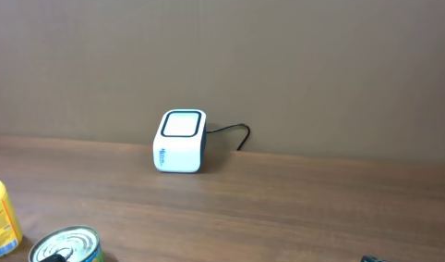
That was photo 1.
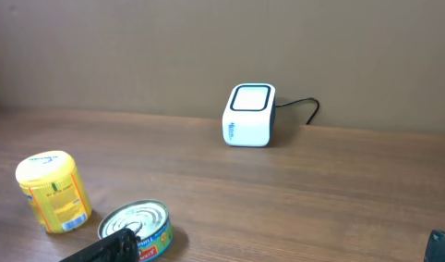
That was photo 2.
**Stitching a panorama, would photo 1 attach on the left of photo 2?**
no

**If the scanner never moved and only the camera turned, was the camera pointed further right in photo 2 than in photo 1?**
no

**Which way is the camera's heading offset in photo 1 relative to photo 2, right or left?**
right

